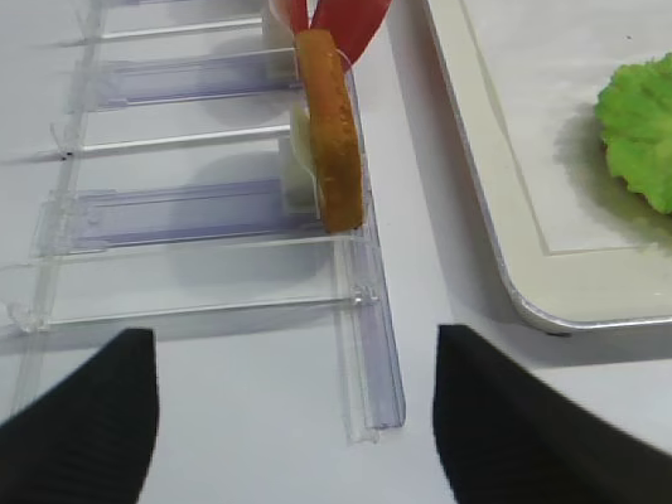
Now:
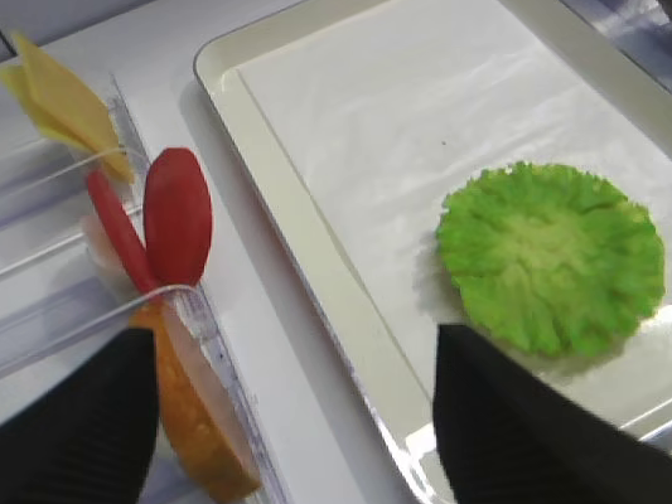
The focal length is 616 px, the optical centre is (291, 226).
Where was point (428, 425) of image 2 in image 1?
[529, 252]
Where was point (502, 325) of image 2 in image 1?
[641, 184]
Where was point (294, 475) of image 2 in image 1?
[385, 252]
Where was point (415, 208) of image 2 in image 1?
[580, 81]
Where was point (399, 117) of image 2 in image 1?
[589, 5]
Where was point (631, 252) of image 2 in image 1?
out of view
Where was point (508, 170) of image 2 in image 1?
out of view
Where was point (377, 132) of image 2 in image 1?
[562, 11]
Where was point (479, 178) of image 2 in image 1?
[661, 61]
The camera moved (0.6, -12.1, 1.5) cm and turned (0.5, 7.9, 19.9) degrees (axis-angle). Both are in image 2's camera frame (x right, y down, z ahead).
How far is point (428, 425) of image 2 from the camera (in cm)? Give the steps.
Match in image 1: (529, 252)
Lens distortion: small
With the camera's turn undone = (529, 252) rotated by (-0.5, -7.9, -19.9) degrees = (433, 191)
Disparity in y = 191 - 425 = -234 px
Pixels from centre = 191 - 226 = -35 px
Depth = (focal length * move down - pixels from centre * move ahead) / disparity = (616 * (-12.1) - (-35) * 1.5) / (-234) = (-7453.6 - (-52.5)) / (-234) = -7401.1 / (-234) = 31.6 cm
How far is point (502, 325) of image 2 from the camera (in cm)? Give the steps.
Match in image 1: (641, 184)
Lens distortion: small
With the camera's turn undone = (641, 184) rotated by (-0.5, -7.9, -19.9) degrees = (506, 96)
Disparity in y = 96 - 325 = -229 px
Pixels from centre = 96 - 226 = -130 px
Depth = (focal length * move down - pixels from centre * move ahead) / disparity = (616 * (-12.1) - (-130) * 1.5) / (-229) = (-7453.6 - (-195)) / (-229) = -7258.6 / (-229) = 31.7 cm
